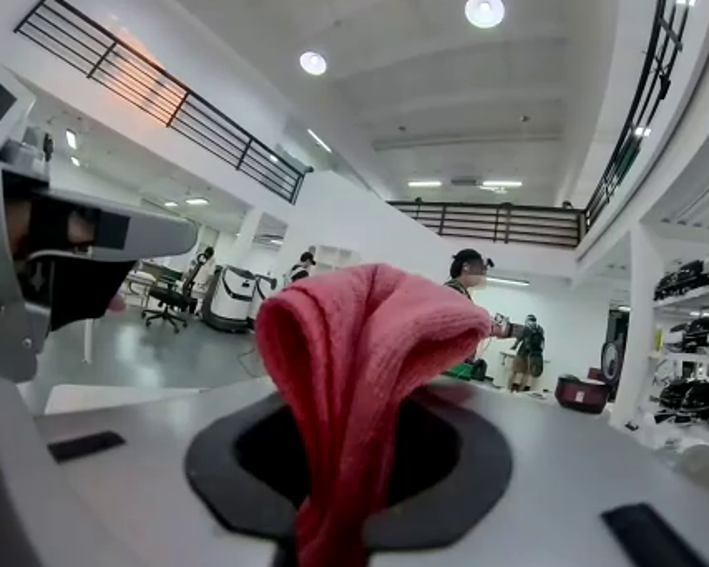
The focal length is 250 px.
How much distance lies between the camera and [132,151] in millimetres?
2769

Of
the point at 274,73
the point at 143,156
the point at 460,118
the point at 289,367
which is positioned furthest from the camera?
the point at 460,118

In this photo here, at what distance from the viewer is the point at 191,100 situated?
3.039 meters

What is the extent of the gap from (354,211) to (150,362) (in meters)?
3.772

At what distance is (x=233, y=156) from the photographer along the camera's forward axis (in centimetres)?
388.7

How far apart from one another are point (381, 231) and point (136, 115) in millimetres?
4287

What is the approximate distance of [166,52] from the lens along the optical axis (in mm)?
2362

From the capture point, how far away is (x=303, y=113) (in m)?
4.623

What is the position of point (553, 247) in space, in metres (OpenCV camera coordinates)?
(3.735, -0.547, 3.928)

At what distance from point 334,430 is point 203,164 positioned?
4.702 meters

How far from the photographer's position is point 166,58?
241.7 cm

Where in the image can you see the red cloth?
[351, 402]

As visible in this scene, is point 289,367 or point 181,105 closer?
point 289,367

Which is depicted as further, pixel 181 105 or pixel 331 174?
pixel 331 174

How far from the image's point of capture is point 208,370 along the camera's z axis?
243.5 cm

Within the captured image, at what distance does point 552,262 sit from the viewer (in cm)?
391.7

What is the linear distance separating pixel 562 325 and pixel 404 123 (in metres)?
5.663

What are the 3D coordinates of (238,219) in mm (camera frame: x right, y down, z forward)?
(-2615, -1373, 5183)
